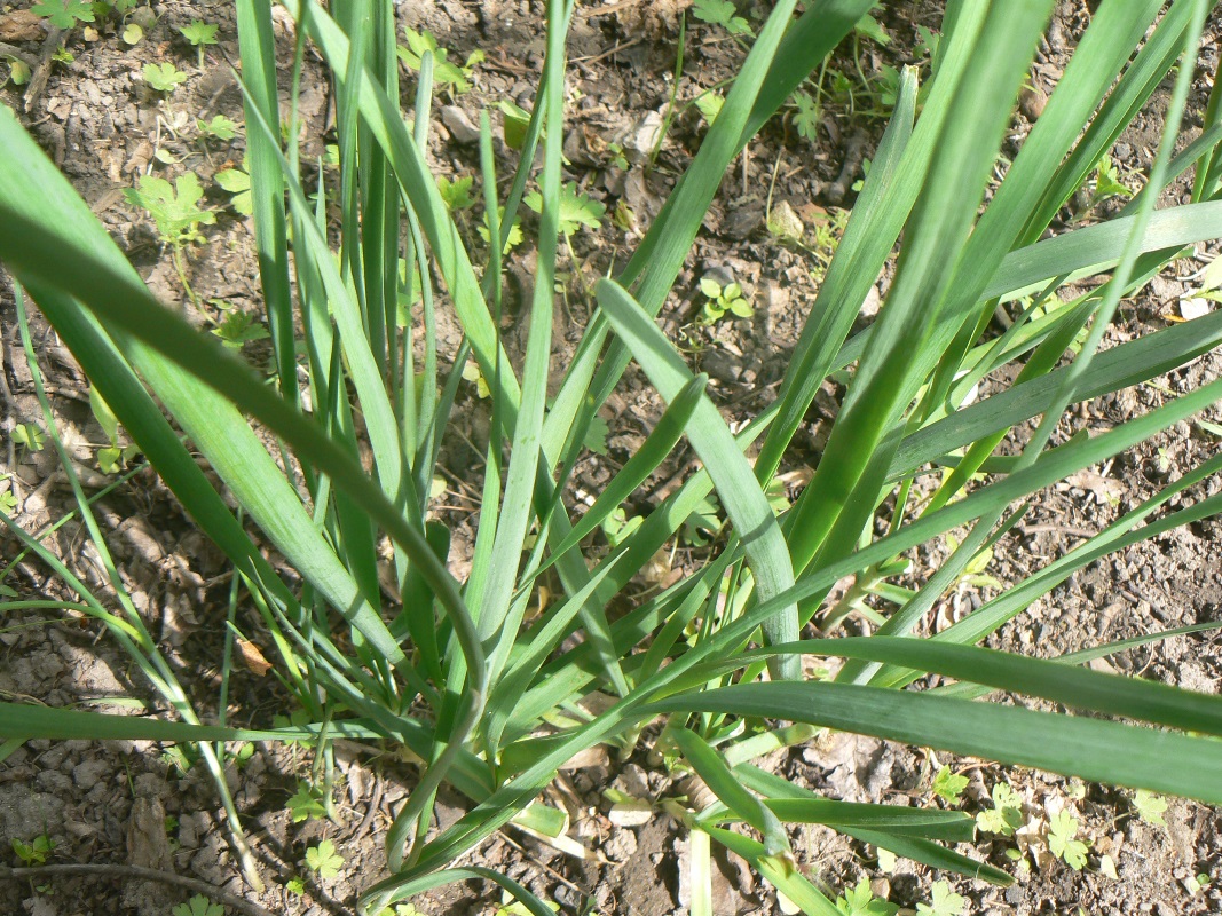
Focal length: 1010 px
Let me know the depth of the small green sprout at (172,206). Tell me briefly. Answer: Depth: 33 cm.
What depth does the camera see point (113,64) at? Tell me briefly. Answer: I'd estimate 38 cm.
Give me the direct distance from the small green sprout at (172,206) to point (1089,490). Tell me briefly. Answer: About 34 cm, straight-line.
